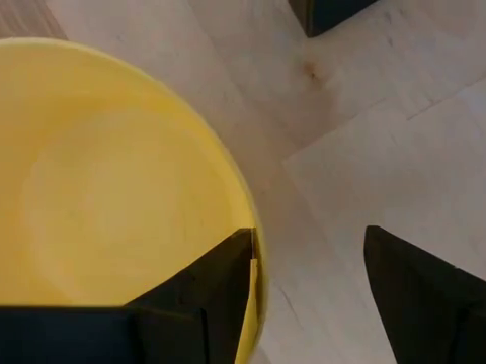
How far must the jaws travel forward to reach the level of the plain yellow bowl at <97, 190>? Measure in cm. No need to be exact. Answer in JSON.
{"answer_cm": 2}

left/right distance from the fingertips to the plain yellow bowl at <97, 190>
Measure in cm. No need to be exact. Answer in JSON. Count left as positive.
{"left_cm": 8}

